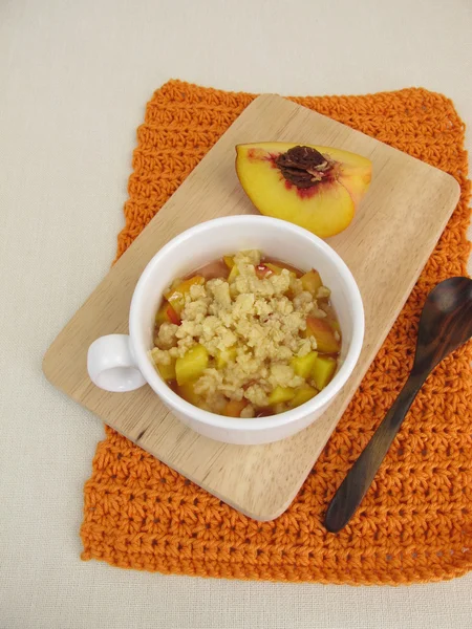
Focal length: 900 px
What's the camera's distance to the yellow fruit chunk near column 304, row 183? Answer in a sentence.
The range from the camera to the yellow fruit chunk near column 304, row 183 is 459 mm.
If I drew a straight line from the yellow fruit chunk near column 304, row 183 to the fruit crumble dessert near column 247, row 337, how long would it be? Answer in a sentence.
The direct distance between the yellow fruit chunk near column 304, row 183 and the fruit crumble dessert near column 247, row 337 works out to 102 mm.
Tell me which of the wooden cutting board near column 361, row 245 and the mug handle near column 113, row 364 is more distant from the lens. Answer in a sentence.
Of the wooden cutting board near column 361, row 245 and the mug handle near column 113, row 364, the one sitting further away is the wooden cutting board.
